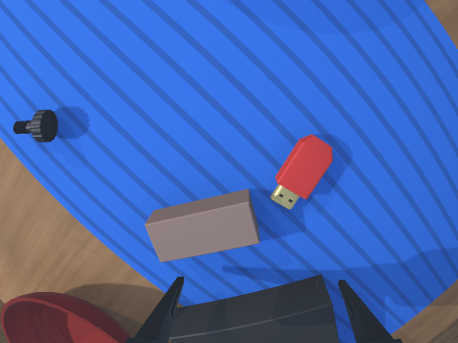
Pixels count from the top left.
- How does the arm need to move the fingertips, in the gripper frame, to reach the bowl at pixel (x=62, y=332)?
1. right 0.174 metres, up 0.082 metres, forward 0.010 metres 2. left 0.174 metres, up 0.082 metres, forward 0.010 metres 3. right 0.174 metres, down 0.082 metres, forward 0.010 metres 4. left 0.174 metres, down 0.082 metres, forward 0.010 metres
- 4
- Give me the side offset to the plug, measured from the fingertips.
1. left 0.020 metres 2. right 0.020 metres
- 2
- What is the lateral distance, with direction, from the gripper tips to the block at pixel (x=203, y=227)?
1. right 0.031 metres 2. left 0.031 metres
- 2
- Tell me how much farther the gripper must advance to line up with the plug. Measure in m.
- 0.009 metres.
